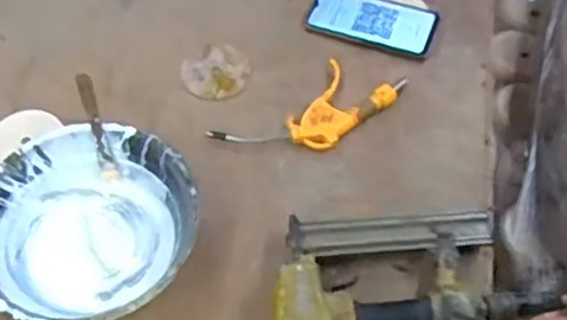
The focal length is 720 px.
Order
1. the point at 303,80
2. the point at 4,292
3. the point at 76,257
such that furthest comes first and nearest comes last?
1. the point at 303,80
2. the point at 76,257
3. the point at 4,292

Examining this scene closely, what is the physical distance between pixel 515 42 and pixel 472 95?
0.577 metres

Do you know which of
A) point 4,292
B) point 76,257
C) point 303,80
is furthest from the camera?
point 303,80

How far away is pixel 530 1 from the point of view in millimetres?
1402

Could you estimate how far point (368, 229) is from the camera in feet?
2.352

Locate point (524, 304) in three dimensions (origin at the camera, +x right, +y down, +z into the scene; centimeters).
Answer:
(23.0, 13.7, 66.7)

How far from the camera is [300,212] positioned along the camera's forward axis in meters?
0.773

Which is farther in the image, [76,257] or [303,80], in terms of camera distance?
[303,80]

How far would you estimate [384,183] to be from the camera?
78.5cm

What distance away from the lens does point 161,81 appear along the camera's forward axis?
84.6 centimetres

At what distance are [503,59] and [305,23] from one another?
620 mm

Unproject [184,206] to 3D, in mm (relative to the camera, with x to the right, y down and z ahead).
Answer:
(-98, 47, 714)

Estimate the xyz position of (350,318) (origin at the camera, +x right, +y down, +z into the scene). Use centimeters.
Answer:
(6.3, 14.7, 65.8)

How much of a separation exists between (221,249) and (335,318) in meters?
0.158

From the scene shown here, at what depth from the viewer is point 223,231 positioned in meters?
0.757

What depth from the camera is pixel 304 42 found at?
0.878 meters

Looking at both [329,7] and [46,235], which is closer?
[46,235]

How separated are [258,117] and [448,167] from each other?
8.74 inches

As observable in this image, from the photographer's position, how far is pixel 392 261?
0.707 metres

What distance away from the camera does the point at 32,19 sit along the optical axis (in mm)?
897

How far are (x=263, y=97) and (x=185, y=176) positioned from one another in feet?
0.548

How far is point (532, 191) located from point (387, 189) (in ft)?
1.640

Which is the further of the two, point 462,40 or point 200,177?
point 462,40
